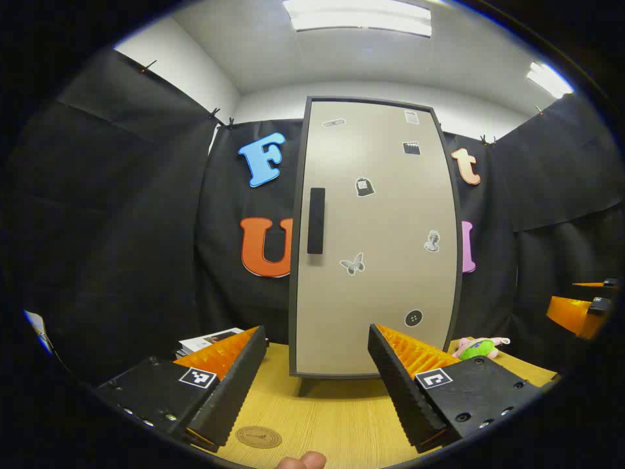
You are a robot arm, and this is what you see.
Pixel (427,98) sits 122.3 centimeters from the camera.
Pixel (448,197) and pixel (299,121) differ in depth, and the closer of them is pixel (448,197).
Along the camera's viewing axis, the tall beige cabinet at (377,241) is 40.6 centimeters out.
